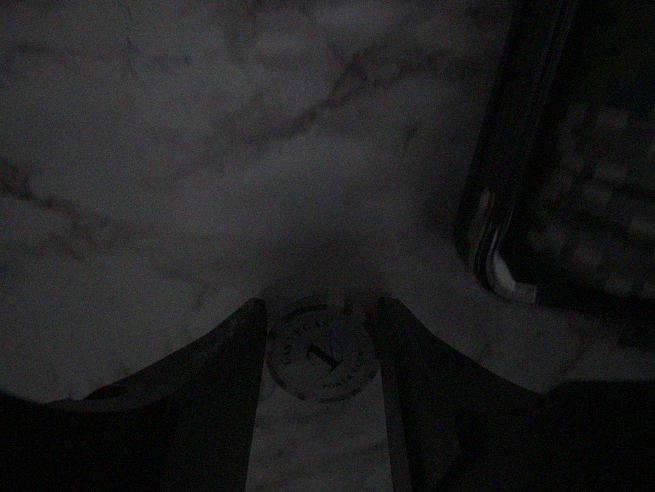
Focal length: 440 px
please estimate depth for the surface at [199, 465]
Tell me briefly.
The depth of the surface at [199, 465] is 3.2 in.

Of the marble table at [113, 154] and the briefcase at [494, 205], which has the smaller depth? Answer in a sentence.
Of the marble table at [113, 154] and the briefcase at [494, 205], the one in front from the camera's view is the briefcase.

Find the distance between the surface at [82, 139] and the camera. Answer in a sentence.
The photo places the surface at [82, 139] at a depth of 5.3 in.

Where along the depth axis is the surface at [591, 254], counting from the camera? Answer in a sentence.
The surface at [591, 254] appears at a camera distance of 3.9 in.

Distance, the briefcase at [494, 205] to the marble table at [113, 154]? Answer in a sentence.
Going straight from the briefcase at [494, 205] to the marble table at [113, 154] covers 4.4 in.

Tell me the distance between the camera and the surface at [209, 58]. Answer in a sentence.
Seen from the camera, the surface at [209, 58] lies at a depth of 5.0 in.

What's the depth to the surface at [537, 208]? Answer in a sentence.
Looking through the camera, the surface at [537, 208] is about 4.2 in away.

